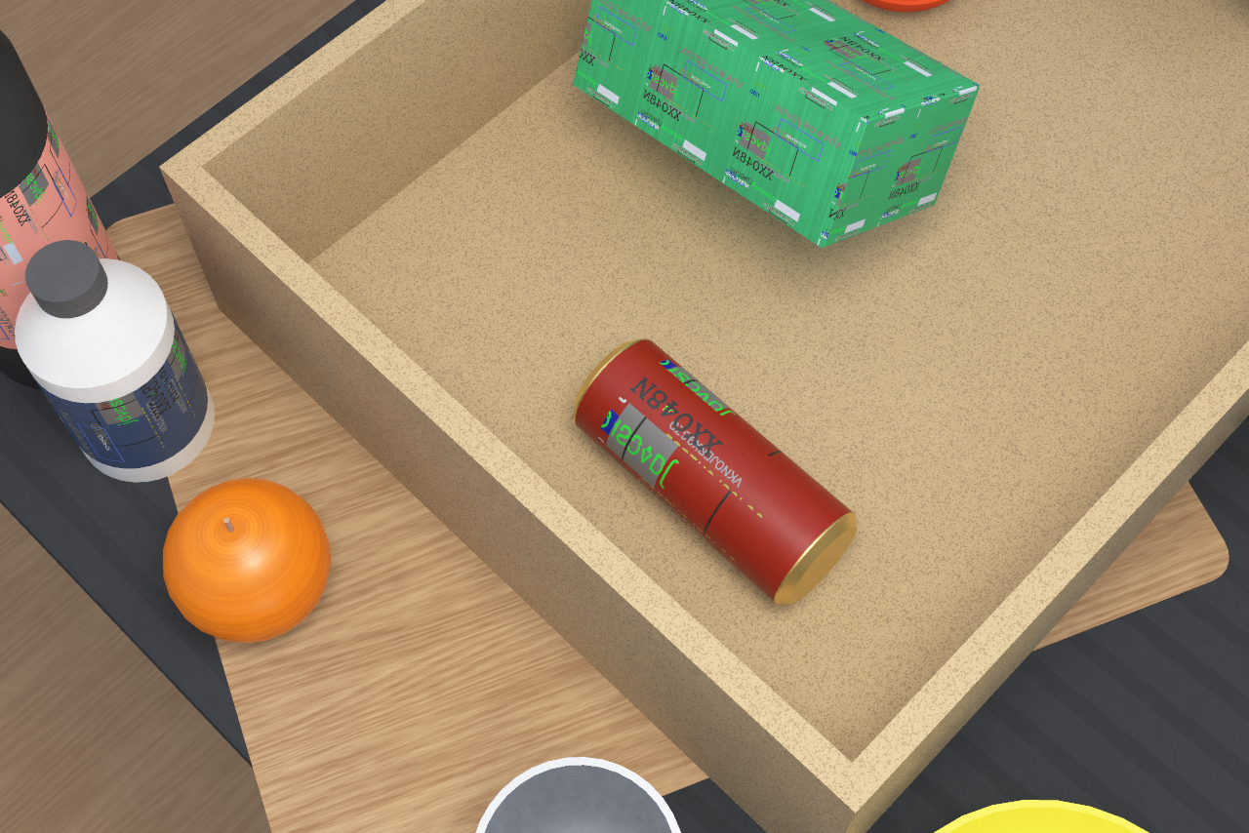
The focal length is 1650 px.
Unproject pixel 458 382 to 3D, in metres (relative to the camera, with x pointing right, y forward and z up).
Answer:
(-0.081, 0.800, 0.016)

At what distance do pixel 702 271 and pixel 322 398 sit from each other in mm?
199

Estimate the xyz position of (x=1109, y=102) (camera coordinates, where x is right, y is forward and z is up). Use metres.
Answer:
(0.259, 0.878, 0.167)

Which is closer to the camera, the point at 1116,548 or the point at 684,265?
the point at 1116,548

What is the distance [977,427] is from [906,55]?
179mm

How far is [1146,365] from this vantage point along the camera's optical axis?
80.5cm

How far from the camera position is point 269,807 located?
708 millimetres

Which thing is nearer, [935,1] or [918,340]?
[918,340]

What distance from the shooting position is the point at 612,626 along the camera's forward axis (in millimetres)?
665

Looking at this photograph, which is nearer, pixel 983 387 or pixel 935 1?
pixel 983 387

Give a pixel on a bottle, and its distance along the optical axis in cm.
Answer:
(112,363), 69.4 cm

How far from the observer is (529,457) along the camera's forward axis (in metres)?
0.78

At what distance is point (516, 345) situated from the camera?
80.9 cm

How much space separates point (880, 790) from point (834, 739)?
113 millimetres

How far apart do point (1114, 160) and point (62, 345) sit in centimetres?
53.1

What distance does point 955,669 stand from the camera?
0.61 m

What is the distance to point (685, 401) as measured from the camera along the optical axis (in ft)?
2.42

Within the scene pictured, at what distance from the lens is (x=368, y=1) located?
0.91m
